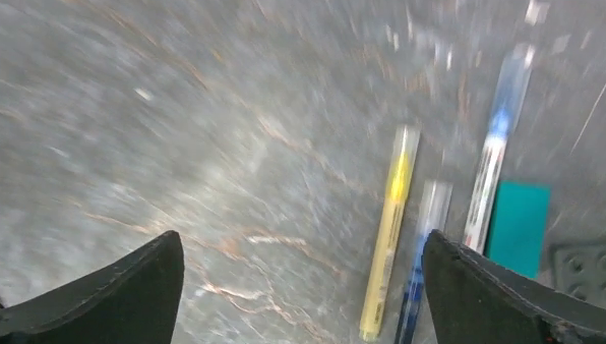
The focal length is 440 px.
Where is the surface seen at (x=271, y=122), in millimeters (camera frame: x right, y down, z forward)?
(-18, -28, 256)

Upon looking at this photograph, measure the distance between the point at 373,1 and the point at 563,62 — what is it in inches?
4.25

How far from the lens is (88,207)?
270mm

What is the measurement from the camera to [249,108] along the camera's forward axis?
0.846ft

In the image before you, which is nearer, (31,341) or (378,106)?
(31,341)

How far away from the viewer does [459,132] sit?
24.2 cm

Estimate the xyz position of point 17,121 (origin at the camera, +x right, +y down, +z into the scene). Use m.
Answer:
(-0.179, -0.031, 0.278)

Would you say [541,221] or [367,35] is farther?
[367,35]

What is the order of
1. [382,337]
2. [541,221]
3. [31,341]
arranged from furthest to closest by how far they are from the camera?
[382,337]
[541,221]
[31,341]

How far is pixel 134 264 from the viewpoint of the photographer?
111 mm

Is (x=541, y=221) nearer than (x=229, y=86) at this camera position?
Yes

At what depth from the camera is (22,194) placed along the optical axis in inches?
10.88

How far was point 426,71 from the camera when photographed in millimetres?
245

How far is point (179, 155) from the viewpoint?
0.263 metres

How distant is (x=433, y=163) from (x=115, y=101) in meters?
0.192

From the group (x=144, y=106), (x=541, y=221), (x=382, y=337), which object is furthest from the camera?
(x=144, y=106)

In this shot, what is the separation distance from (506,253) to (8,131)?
0.304 metres

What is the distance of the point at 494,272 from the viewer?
0.103 meters

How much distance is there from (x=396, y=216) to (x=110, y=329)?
0.172 m

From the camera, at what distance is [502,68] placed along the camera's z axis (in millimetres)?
237

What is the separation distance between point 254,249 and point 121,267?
15.0 centimetres

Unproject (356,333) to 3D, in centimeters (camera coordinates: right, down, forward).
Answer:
(3.1, 9.2, 24.7)

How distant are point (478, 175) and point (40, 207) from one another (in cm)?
26.3
